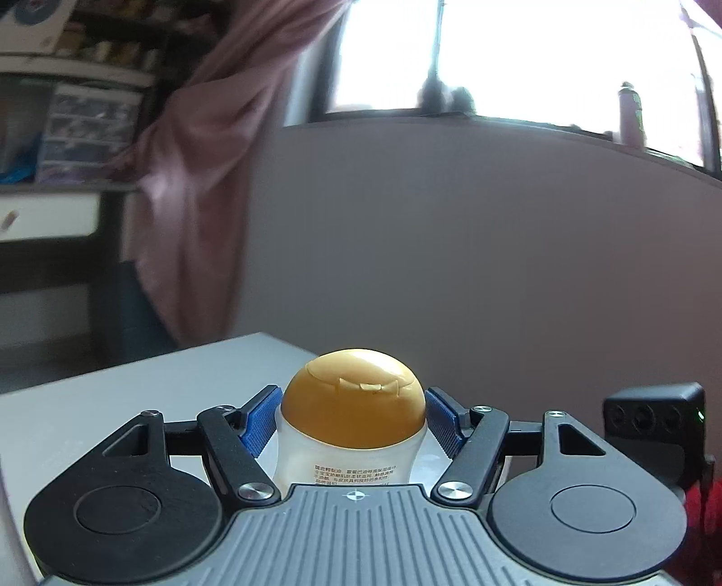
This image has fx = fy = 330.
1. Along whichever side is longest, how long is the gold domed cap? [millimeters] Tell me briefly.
56 mm end to end.
